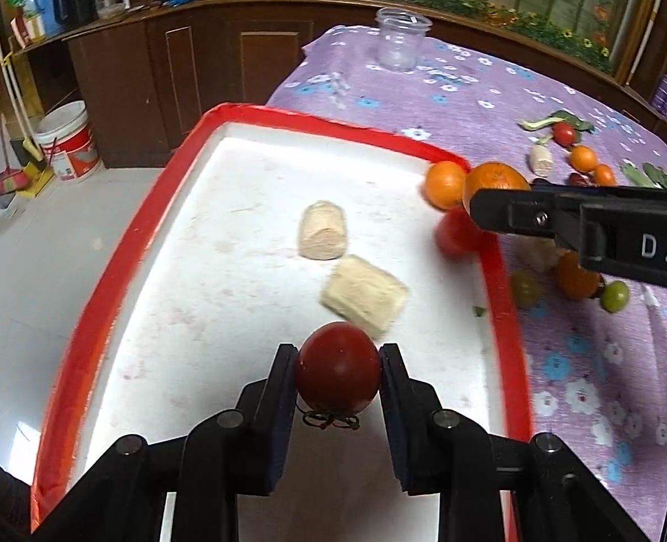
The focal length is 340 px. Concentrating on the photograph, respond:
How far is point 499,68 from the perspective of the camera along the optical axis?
52.5 cm

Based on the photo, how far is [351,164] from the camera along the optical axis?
0.26 metres

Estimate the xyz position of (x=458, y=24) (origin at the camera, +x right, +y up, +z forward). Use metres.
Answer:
(0.454, 0.896, 0.955)

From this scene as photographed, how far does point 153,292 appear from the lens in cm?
16.7

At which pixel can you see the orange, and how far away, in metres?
(494, 179), 0.141 metres

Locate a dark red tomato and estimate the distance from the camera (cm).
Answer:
(338, 369), 10.0 cm

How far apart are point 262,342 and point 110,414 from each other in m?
0.09

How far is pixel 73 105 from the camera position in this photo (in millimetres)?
1201

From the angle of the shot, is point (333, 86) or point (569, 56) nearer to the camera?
point (333, 86)

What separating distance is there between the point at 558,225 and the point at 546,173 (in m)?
0.26

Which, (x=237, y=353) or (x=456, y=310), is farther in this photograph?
(x=456, y=310)

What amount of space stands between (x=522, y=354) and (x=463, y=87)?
1.379 feet

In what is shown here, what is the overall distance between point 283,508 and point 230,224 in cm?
15.8

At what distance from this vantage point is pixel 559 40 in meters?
0.95

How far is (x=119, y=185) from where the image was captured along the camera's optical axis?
1.33m

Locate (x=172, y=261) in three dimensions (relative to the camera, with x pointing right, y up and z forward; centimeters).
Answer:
(-9.1, 0.5, 17.9)

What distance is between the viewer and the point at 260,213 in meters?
0.21

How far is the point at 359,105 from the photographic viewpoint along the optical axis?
34.4 centimetres
